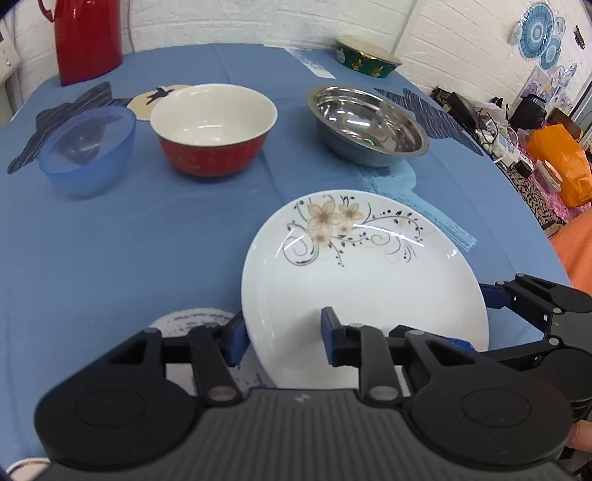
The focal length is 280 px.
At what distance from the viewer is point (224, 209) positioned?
0.714 feet

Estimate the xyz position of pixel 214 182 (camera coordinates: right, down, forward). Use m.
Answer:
(-0.080, -0.056, 0.232)

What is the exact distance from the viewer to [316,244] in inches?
7.56

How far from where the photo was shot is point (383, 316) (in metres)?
0.183

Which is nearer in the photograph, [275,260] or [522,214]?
[275,260]

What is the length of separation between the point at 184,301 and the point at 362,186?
20.0 centimetres

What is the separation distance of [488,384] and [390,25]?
816 millimetres

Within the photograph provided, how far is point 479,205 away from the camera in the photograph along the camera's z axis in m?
0.326

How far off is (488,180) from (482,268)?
8.42 inches

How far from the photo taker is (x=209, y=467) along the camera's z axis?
3.6cm

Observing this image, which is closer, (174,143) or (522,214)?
(174,143)

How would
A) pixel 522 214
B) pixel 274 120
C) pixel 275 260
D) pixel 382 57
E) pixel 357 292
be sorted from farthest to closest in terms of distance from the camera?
pixel 382 57
pixel 522 214
pixel 274 120
pixel 357 292
pixel 275 260

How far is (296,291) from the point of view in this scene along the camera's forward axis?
0.555 ft

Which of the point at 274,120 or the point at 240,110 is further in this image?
the point at 240,110

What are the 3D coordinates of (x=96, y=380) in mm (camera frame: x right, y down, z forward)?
(-57, 36, 52)

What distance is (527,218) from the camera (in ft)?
1.180

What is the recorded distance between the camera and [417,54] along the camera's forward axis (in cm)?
64.4

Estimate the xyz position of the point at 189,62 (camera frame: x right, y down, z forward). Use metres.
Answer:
(-0.206, -0.326, 0.379)

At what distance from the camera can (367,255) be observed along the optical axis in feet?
0.668

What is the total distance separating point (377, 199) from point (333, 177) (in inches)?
3.05

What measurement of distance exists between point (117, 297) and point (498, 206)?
1.557 ft

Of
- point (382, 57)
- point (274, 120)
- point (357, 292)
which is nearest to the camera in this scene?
point (357, 292)

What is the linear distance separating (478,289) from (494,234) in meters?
0.173
